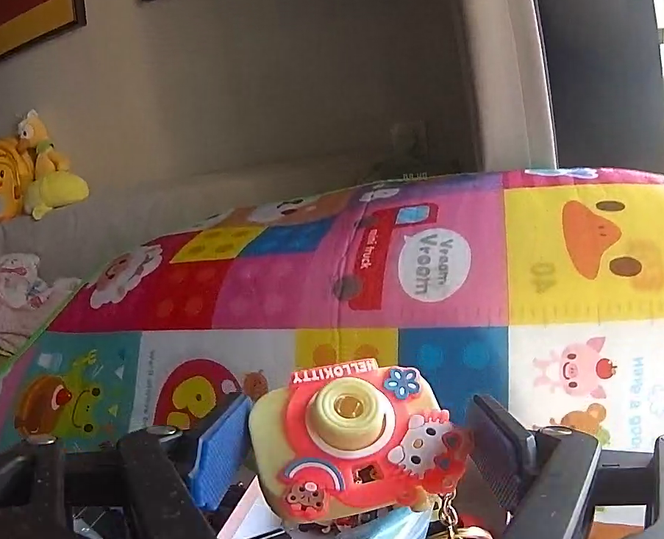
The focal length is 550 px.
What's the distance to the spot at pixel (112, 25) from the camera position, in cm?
136.7 centimeters

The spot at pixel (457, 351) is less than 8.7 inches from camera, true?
nope

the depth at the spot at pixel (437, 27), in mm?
1186 millimeters

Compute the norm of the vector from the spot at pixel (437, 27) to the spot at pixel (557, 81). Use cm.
41.7 centimeters

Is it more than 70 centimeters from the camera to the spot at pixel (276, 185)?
yep

